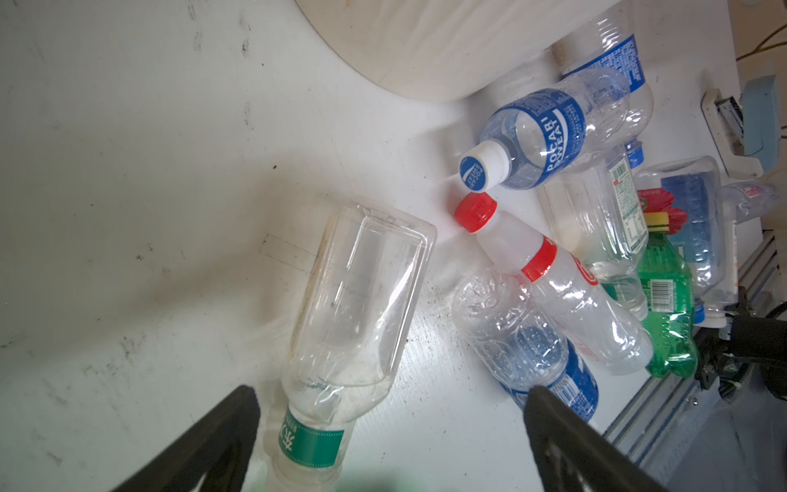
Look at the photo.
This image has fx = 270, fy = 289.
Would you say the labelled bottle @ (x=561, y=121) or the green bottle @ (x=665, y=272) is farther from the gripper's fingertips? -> The green bottle.
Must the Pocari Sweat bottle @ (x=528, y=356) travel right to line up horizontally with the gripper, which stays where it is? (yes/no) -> No.
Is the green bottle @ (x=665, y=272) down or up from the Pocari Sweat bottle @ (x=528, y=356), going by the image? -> Up.
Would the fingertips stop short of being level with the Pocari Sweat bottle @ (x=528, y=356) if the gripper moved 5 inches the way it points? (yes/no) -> No.
